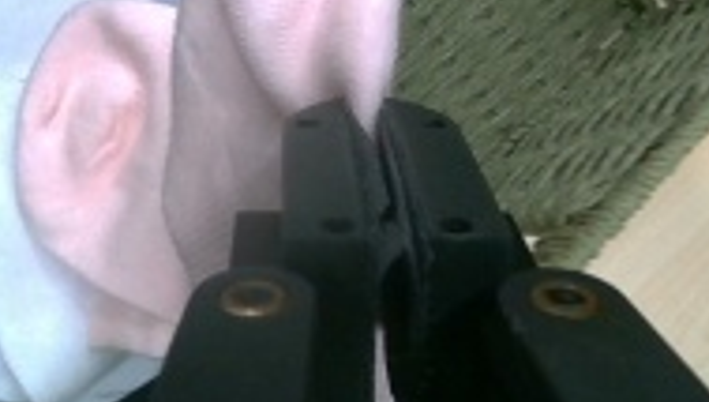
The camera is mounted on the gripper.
1. Need depth of the surface at (65,159) from the camera. Report lengths in inches.
8.9
2. Would you say the surface at (189,343) is behind the surface at (151,261), depth-wise, from the camera's view? Yes or no?
no
3. What's the range from the camera to the surface at (467,193)? Report lengths in inches.
3.5
4. Camera-to-surface at (159,257) range? Report lengths in inches.
8.6
5. What distance is the surface at (482,103) from the camera at? Report lengths in inches.
12.8
